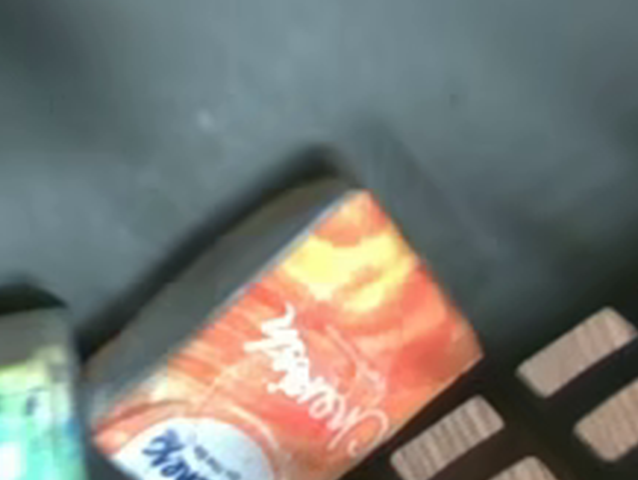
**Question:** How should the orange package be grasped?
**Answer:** It should be held gently by its opposite sides so that it is not crushed.

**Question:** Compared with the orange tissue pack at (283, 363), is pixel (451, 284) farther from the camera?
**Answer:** yes

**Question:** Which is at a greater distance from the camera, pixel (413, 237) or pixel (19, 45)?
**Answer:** pixel (413, 237)

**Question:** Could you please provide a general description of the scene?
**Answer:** A brightly printed orange package rests at an angle against a dark grey surface, with part of a green and blue item visible at the left edge. At the lower right, a dark lattice has openings that reveal a brownish surface beneath. The image is somewhat blurred.

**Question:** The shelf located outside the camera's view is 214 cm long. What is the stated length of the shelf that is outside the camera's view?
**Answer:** 214 cm

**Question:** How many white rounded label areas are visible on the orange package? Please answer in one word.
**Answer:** One

